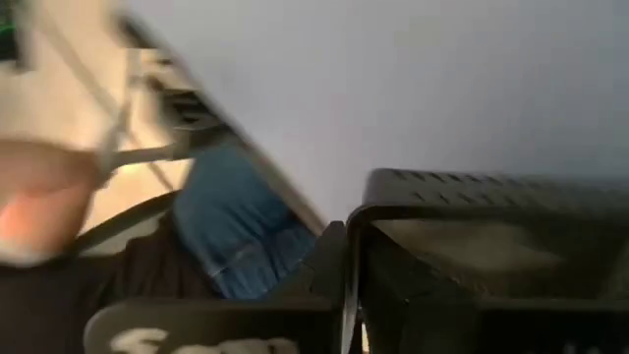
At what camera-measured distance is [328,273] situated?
0.07 m

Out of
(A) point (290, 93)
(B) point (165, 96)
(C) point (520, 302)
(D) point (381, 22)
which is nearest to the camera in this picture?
(C) point (520, 302)

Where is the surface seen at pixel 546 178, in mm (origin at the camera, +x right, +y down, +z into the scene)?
(118, 0, 161)

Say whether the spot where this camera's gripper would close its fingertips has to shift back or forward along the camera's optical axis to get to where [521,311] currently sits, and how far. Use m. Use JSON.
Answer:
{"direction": "back", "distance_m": 0.075}

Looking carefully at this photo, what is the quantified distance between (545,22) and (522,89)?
0.03m

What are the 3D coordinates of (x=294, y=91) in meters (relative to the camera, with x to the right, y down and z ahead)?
(-0.016, -0.065, 0.235)

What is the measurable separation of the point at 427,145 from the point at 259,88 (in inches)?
5.46

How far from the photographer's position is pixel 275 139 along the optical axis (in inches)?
10.44

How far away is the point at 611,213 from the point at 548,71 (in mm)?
73

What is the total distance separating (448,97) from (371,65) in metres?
0.05

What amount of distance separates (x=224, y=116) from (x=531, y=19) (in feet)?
0.78

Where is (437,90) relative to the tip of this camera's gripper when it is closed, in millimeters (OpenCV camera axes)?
(57, -68, 67)

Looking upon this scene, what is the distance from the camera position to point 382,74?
0.19 metres

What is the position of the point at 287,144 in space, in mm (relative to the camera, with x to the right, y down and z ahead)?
(-23, -29, 259)

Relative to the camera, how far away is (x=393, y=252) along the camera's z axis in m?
0.08

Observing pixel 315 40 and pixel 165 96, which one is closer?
pixel 315 40

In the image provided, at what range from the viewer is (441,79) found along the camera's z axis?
17.3cm

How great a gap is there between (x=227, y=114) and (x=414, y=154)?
17.4 cm

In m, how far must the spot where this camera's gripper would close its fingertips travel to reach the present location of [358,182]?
0.12

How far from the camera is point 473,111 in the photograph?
0.17 metres

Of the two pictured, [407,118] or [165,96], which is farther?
[165,96]

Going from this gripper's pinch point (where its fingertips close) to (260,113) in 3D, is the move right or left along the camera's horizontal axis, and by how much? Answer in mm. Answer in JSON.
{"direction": "left", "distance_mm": 56}

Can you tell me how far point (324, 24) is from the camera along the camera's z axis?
0.20m

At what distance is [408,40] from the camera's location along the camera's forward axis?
17.6 centimetres

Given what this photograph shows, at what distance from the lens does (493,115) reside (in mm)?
164

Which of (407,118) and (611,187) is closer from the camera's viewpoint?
(611,187)

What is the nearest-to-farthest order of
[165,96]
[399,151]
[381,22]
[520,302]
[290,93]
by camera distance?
[520,302], [381,22], [399,151], [290,93], [165,96]
